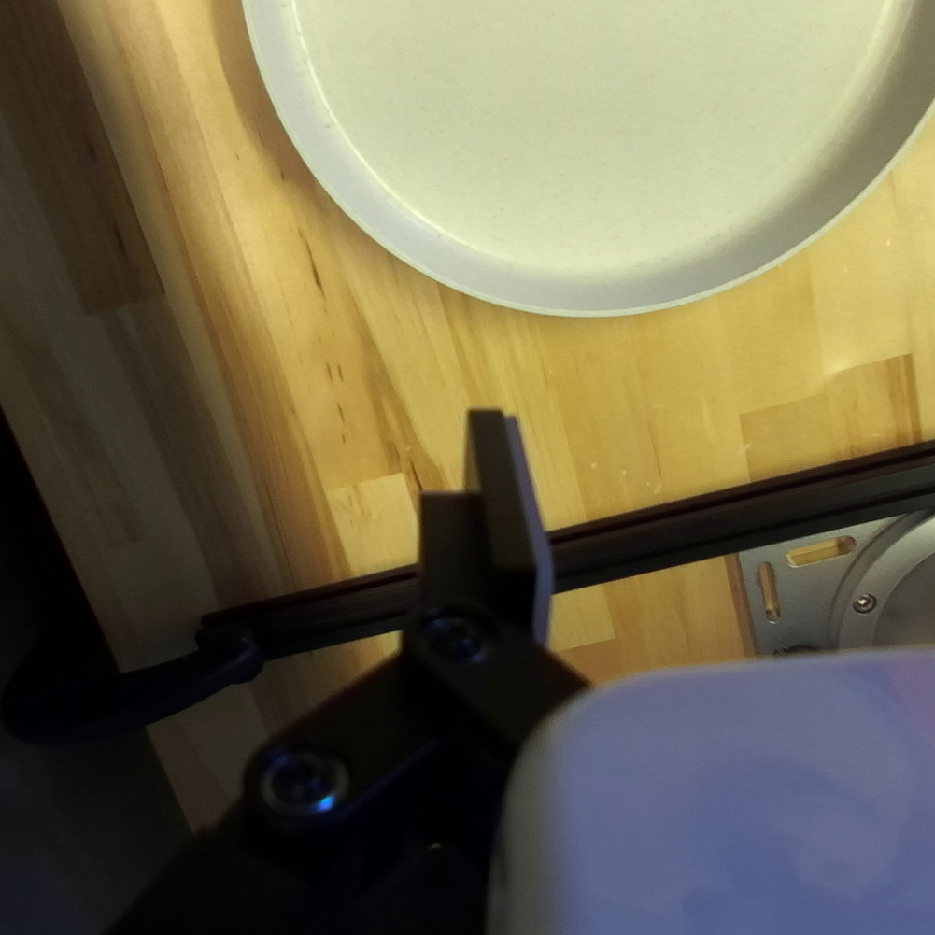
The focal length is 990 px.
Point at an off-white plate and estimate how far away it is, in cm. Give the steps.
Position in the image: (597, 106)
Opposite edges: (282, 120), (921, 120)
Span in pixels = 921 - 282 = 639 px
Physical span ≈ 22.3 cm
Distance = focal length × physical span / span in pixels = 990 × 22.3 / 639 = 34.5 cm
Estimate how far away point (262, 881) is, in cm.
8.7
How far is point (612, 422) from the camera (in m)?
0.41
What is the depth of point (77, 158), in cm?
37.7
